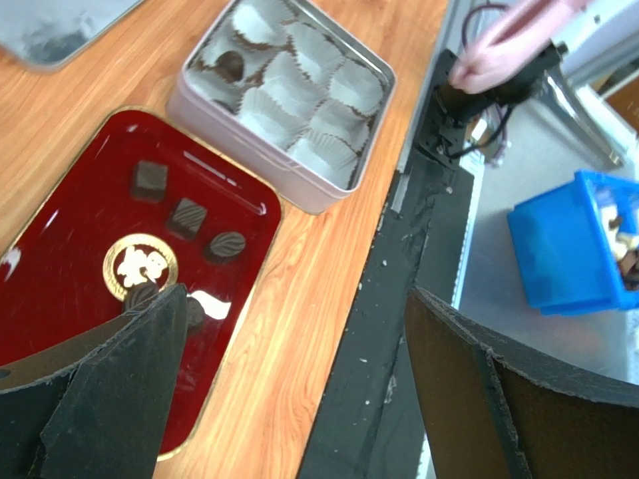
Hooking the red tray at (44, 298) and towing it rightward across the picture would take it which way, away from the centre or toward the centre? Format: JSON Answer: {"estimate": "toward the centre"}
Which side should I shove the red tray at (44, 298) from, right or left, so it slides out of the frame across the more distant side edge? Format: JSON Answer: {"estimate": "left"}
